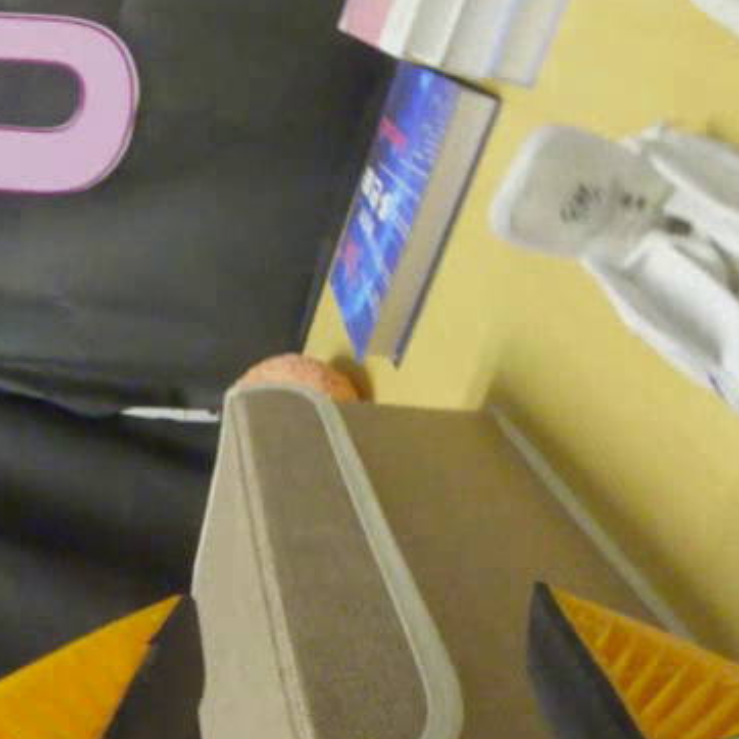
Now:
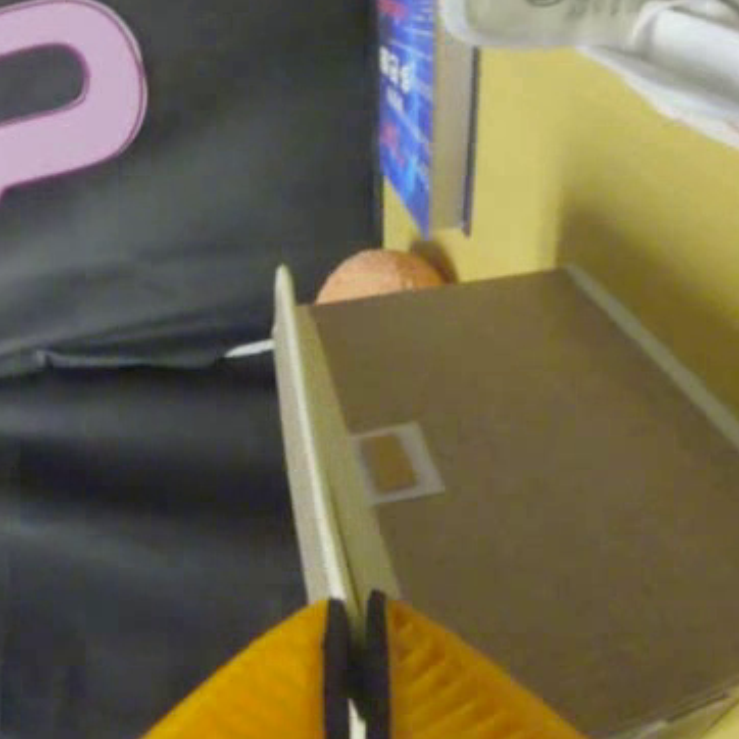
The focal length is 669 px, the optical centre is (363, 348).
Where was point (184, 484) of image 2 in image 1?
[43, 525]
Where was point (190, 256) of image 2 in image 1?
[115, 308]
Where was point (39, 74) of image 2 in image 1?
[38, 89]
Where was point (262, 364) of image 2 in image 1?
[156, 430]
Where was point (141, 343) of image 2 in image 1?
[37, 376]
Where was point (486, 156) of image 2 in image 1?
[438, 301]
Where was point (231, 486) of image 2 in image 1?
[95, 538]
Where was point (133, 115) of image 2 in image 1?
[109, 157]
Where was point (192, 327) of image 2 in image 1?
[96, 376]
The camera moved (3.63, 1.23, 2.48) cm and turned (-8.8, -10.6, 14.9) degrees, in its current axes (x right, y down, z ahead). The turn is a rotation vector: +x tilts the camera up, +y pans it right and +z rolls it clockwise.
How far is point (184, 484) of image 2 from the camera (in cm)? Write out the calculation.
Same point in image 1: (43, 525)
Lens distortion: too large to triangulate
Depth: about 86.1 cm
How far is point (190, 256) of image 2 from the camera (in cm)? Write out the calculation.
Same point in image 1: (115, 308)
Lens distortion: too large to triangulate
Depth: about 97.9 cm
